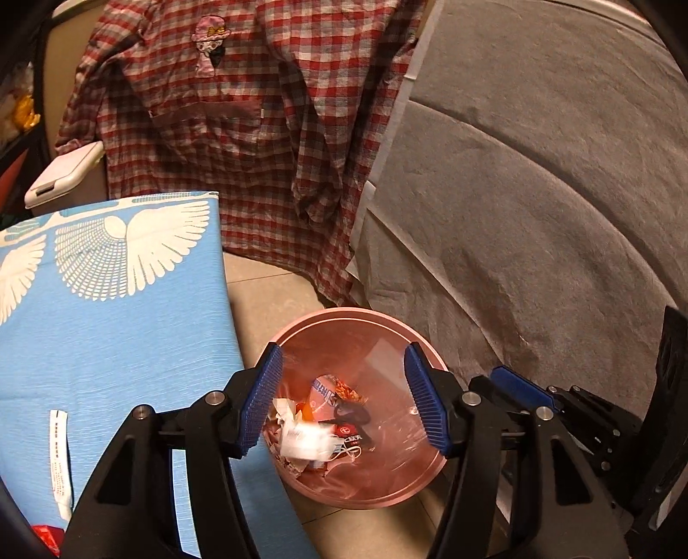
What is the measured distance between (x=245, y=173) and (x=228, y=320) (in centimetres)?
43.1

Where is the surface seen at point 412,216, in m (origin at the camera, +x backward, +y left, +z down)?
(-0.345, -0.091, -0.086)

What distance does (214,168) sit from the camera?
543 millimetres

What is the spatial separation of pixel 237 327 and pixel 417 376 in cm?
56.5

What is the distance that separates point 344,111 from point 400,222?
0.19 m

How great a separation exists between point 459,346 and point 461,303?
56 mm

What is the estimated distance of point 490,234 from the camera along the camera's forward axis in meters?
0.24

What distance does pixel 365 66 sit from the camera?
28.7cm

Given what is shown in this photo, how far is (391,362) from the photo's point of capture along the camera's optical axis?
37.9 centimetres

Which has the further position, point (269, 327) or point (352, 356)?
point (269, 327)

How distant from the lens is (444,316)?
323mm

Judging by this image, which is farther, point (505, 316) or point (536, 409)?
point (505, 316)

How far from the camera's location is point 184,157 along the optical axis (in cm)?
52.3

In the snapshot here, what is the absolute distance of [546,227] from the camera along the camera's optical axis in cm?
18.6

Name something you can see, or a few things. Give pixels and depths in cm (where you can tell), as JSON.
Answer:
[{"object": "white paper strip", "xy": [58, 456]}, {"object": "red scrap", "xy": [44, 537]}, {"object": "pink waste bin", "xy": [344, 320], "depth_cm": 35.0}, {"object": "red checked shirt", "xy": [241, 112], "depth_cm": 41.7}, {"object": "grey sofa", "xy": [537, 193], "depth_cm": 18.7}]

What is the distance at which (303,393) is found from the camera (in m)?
0.43

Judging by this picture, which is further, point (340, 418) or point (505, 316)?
point (340, 418)

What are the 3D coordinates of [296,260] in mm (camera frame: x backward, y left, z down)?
(-692, 129, -53)
